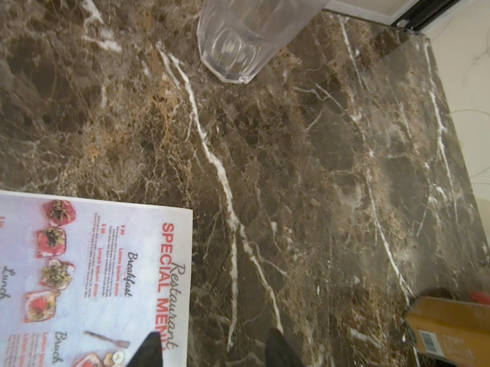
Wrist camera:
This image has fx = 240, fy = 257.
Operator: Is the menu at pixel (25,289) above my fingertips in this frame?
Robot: Yes
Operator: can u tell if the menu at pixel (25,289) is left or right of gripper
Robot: Left
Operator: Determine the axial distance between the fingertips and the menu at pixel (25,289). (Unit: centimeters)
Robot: 4.4 cm
